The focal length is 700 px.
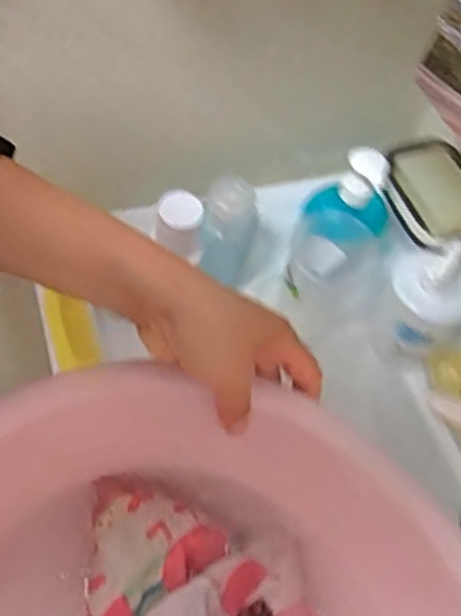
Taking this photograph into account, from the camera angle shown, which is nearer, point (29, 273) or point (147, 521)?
point (29, 273)

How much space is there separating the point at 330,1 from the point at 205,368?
0.398 meters

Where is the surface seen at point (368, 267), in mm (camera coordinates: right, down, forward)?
(144, -45, 749)

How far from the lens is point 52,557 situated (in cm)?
46.8

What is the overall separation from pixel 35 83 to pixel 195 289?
1.003 ft

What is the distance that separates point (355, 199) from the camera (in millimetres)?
708

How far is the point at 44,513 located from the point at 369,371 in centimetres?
41.9

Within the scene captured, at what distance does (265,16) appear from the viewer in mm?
621

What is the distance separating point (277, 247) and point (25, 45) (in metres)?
0.351

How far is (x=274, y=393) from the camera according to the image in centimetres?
47.2

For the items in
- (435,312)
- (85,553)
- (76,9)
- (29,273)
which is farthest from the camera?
(435,312)

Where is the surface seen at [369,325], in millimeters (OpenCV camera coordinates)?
(146, 17, 763)

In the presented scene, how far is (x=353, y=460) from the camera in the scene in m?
0.460

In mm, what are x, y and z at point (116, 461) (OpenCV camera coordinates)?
(-79, 104, 489)

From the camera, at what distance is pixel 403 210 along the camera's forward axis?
2.338 feet

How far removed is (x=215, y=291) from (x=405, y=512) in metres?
0.178

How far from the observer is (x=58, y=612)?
18.33 inches

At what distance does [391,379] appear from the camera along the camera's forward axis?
767 mm

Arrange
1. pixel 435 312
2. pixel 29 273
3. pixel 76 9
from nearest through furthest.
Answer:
pixel 29 273, pixel 76 9, pixel 435 312

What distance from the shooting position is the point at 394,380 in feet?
2.508

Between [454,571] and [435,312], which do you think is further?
[435,312]

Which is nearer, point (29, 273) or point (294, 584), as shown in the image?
point (29, 273)

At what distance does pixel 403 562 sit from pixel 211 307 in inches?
7.94
